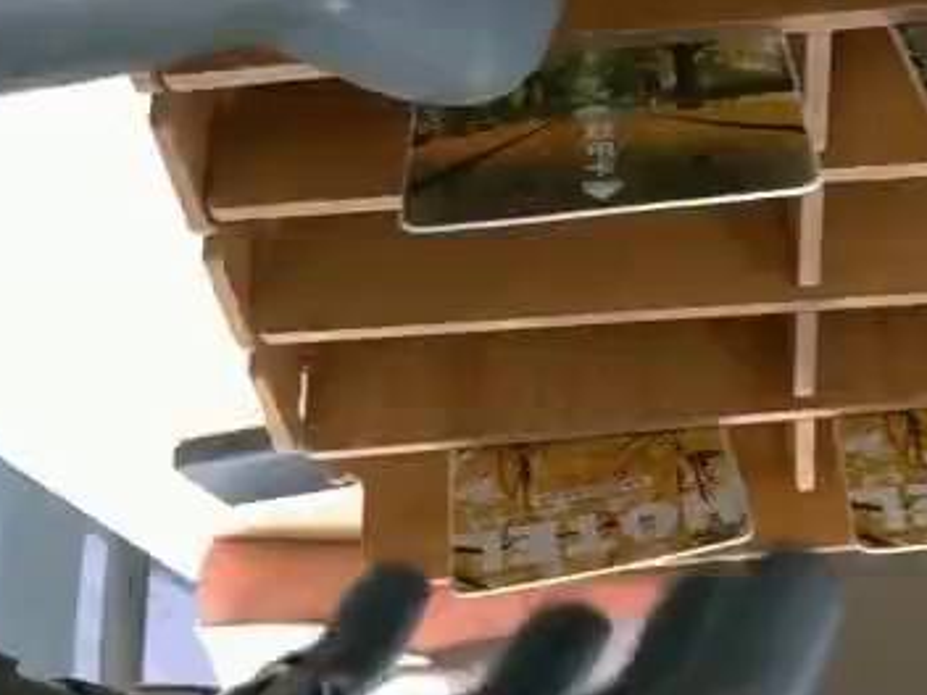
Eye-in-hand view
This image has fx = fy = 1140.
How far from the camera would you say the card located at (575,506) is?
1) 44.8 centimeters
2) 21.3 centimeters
2
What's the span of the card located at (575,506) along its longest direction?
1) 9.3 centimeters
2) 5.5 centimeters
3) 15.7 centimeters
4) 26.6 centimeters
2
